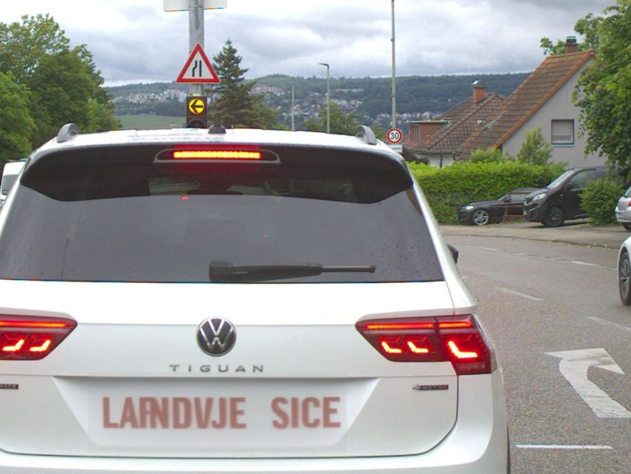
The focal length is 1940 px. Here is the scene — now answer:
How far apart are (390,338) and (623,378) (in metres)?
9.69

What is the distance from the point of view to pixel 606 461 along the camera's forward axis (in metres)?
10.4

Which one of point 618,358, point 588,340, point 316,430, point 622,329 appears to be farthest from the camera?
point 622,329

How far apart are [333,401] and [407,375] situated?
25cm

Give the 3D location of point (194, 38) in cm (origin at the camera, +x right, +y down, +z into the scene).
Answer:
(-223, -362, 3545)

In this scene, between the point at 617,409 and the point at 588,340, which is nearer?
the point at 617,409

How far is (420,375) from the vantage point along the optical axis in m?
5.46

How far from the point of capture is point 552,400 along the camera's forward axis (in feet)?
43.7

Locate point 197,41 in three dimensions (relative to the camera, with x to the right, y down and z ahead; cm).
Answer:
(-215, -355, 3521)

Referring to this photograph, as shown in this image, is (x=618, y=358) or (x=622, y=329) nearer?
(x=618, y=358)

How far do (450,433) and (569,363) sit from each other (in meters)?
10.6

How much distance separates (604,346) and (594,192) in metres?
44.6

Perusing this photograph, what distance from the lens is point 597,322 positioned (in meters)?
20.9

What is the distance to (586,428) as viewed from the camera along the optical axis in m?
11.9

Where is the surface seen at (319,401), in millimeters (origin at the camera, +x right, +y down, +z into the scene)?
(10, 454, 5420)

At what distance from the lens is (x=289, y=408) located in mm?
5418

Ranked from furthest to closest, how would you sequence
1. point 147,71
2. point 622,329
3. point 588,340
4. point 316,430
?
point 147,71 > point 622,329 > point 588,340 > point 316,430

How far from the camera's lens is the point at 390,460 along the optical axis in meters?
5.44

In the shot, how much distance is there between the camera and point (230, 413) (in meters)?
5.44

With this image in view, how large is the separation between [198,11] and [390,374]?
3046 cm

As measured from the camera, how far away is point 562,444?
11204mm

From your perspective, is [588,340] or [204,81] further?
[204,81]

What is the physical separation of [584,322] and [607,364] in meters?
4.72
